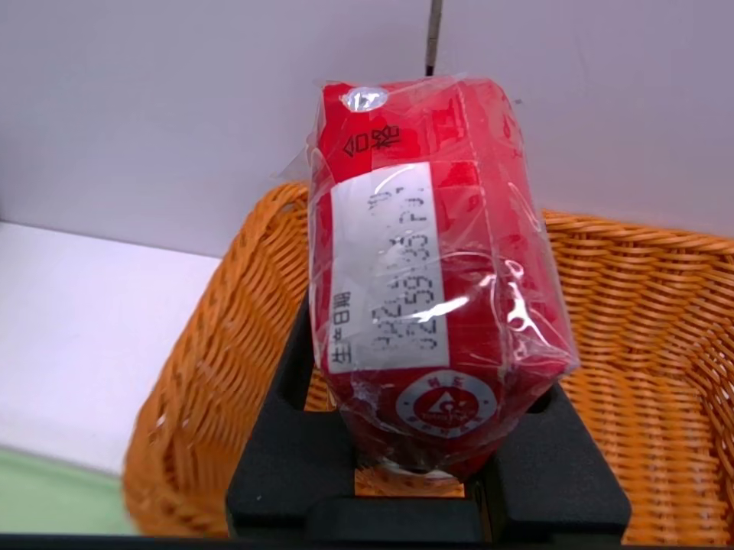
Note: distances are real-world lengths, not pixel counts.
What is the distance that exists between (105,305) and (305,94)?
0.676ft

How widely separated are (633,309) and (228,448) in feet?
0.752

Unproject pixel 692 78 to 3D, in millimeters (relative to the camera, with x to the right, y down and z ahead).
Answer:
(142, -86, 219)

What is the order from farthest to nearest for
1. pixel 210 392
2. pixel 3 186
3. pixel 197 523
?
pixel 3 186
pixel 210 392
pixel 197 523

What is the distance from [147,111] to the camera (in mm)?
287

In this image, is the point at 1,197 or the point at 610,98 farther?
the point at 1,197

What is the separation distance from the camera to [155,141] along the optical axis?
0.301m

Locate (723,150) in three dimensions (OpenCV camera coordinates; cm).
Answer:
(16.9, -5.9, 23.8)

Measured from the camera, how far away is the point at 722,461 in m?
0.258

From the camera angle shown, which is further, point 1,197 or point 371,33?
point 1,197

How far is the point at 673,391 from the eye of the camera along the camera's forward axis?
0.949 feet

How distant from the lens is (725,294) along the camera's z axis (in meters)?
0.266

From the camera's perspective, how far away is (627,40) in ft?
0.700

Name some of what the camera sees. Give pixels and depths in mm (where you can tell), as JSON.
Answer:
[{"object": "orange basket", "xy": [663, 344], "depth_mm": 291}, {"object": "packet", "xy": [434, 291]}]

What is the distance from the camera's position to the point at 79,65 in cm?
27.3

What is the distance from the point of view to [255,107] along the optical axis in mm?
271

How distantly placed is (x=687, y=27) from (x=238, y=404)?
256 mm

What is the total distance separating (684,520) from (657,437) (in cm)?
4.2
